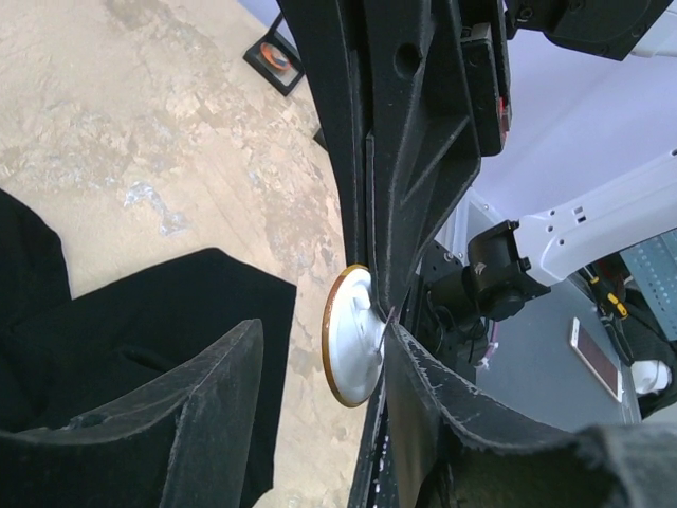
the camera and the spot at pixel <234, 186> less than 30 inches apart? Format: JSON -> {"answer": true}
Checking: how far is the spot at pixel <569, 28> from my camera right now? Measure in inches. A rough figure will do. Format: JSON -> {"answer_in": 9}
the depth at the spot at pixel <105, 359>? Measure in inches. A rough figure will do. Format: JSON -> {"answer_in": 10}
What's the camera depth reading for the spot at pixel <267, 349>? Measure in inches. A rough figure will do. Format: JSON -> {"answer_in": 16}
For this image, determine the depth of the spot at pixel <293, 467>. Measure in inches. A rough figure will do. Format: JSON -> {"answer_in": 15}
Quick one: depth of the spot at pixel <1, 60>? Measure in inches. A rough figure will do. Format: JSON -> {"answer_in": 14}
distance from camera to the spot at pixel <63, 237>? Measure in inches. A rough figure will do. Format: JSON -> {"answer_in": 13}
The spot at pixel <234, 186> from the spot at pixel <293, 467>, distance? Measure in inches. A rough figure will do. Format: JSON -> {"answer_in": 11}
